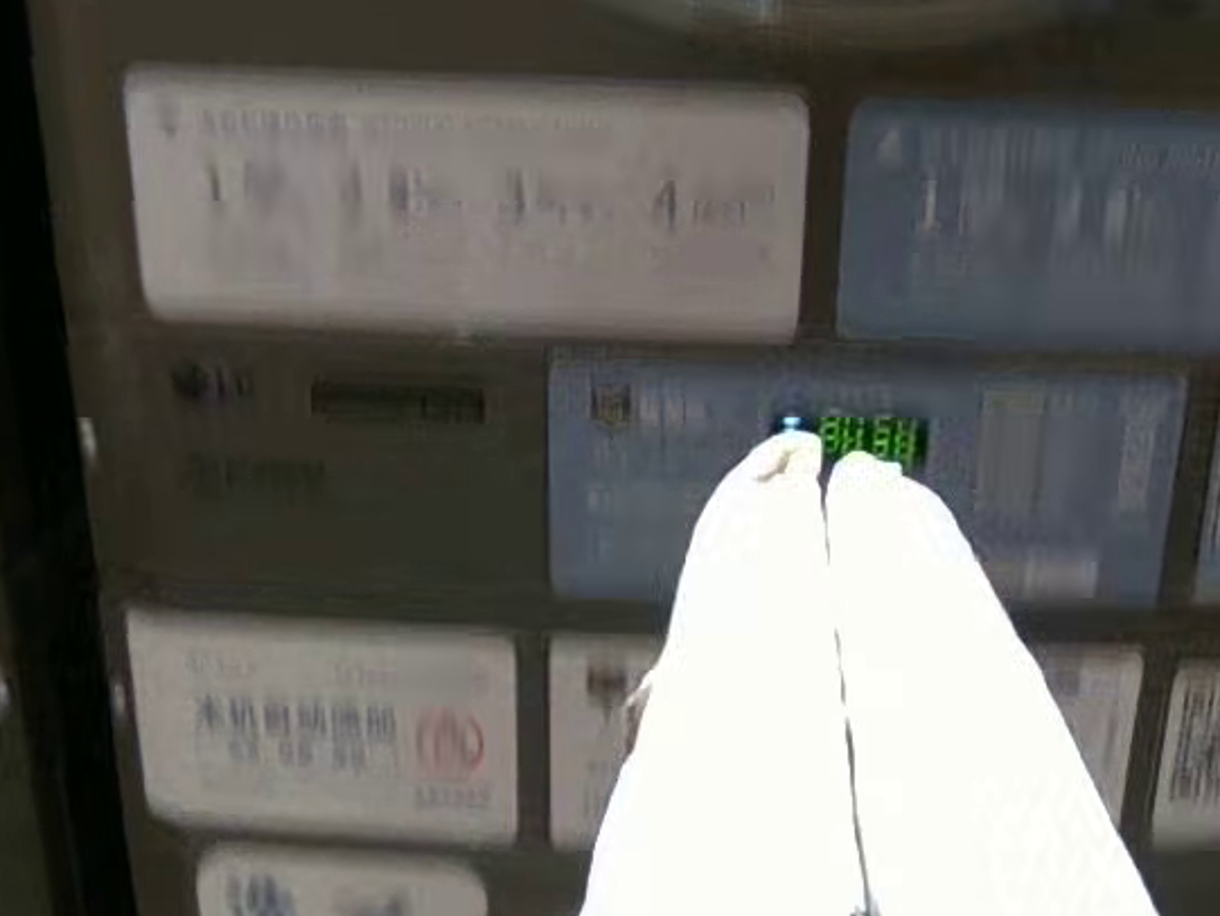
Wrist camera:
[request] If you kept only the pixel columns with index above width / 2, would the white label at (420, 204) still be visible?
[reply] no
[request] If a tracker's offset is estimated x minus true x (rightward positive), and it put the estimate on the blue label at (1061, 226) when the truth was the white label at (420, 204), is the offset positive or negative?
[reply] positive
